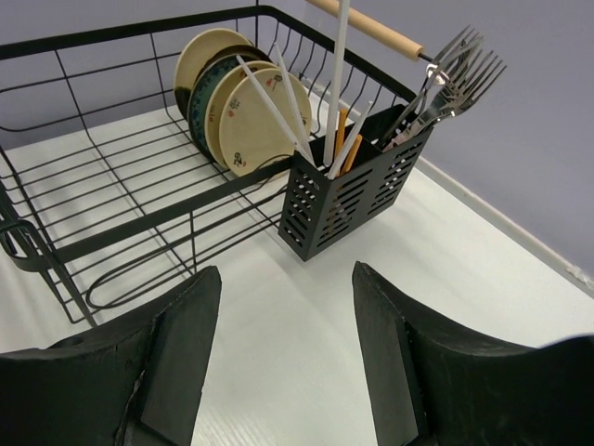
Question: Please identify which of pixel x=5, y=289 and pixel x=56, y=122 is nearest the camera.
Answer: Pixel x=5, y=289.

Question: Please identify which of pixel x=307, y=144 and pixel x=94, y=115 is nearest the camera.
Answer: Pixel x=307, y=144.

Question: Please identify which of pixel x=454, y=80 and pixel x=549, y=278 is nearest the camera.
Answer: Pixel x=454, y=80.

